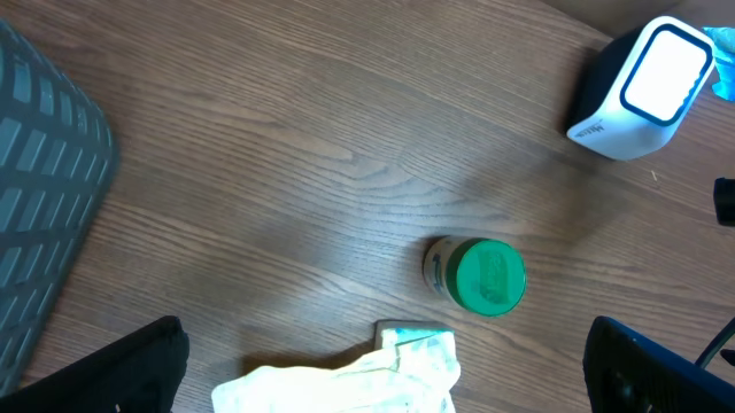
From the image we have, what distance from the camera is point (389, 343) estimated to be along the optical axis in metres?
0.354

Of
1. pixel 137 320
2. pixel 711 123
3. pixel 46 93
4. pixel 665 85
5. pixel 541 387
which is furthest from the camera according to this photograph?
pixel 711 123

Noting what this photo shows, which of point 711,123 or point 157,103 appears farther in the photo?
point 711,123

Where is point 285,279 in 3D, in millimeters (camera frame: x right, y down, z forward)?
(-82, 70, 364)

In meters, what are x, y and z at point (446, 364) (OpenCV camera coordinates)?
(0.074, 0.150, 0.356)

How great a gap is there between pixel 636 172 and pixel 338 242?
36.9 centimetres

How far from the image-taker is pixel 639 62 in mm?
362

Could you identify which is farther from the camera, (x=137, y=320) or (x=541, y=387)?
(x=541, y=387)

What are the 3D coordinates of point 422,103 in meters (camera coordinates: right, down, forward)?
(0.056, -0.111, 0.399)

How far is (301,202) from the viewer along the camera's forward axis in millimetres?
370

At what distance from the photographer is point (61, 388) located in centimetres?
6.1

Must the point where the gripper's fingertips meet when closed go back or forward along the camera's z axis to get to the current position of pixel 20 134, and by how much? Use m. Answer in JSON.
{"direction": "forward", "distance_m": 0.095}

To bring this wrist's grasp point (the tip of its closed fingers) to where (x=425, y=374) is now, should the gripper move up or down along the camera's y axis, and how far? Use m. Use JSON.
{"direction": "down", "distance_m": 0.122}

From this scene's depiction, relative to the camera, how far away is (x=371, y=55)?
0.391 meters

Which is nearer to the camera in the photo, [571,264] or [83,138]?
[83,138]

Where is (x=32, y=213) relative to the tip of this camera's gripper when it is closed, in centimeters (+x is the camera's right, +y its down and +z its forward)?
(-20.2, -3.0, 12.7)

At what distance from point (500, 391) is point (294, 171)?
321 millimetres

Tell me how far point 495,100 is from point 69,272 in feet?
1.489

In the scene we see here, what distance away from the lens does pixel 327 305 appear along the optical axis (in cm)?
37.0

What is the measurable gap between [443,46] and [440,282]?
25.5cm

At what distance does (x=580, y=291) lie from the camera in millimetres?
425

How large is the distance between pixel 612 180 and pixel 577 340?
17.10 inches

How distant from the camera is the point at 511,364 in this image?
0.405 metres

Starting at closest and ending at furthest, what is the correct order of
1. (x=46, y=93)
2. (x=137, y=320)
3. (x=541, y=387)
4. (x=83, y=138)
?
(x=46, y=93), (x=83, y=138), (x=137, y=320), (x=541, y=387)

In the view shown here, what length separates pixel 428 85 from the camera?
15.81 inches

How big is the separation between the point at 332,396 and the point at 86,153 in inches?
10.99

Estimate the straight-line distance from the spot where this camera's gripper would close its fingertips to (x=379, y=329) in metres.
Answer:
0.294
